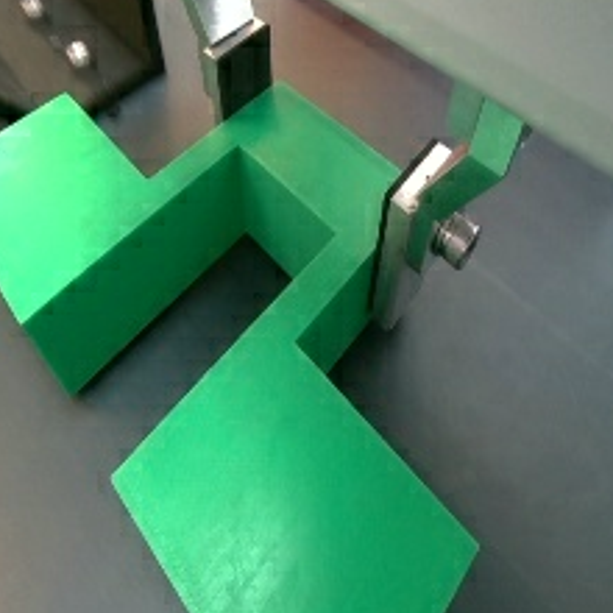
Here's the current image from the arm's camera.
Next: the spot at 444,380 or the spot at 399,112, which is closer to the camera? The spot at 444,380, I think.
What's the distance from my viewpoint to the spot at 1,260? Depth: 127 mm.
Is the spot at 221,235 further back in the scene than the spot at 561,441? Yes.
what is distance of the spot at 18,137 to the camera About 153 mm from the camera.
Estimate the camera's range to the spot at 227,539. The depth is 92 mm.
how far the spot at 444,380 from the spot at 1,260 Approximately 138 mm.
